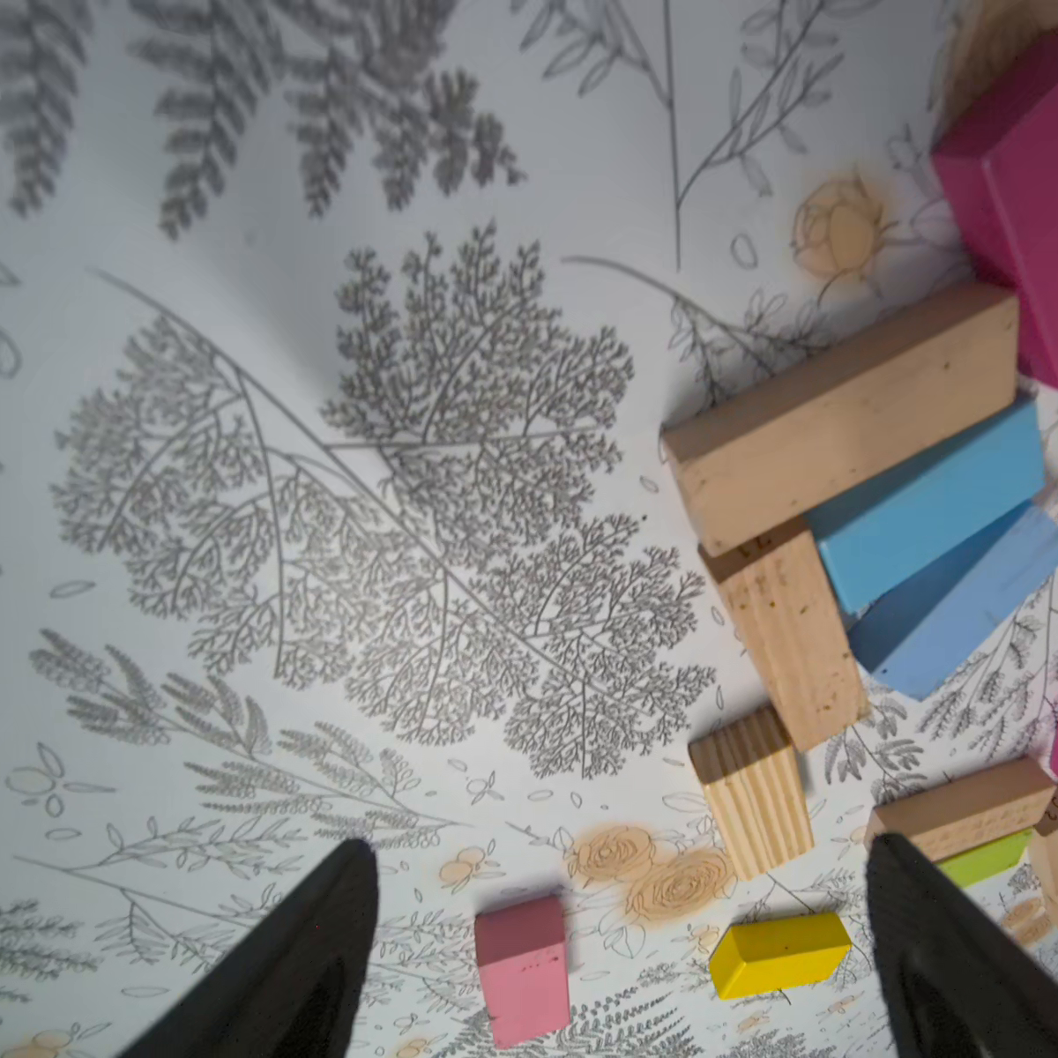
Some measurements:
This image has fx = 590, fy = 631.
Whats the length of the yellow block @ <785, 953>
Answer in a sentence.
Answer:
Taking its longest dimension, the yellow block @ <785, 953> measures about 2.5 inches.
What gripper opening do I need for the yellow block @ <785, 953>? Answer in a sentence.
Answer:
The real width of the yellow block @ <785, 953> is roughly 1.1 inches.
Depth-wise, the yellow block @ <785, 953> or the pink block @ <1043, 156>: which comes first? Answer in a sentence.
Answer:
Comparing the yellow block @ <785, 953> with the pink block @ <1043, 156>, the nearer to the camera is the pink block.
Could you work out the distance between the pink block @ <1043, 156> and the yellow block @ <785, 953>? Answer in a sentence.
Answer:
Measured point to point, the pink block @ <1043, 156> and the yellow block @ <785, 953> are 10.6 inches apart.
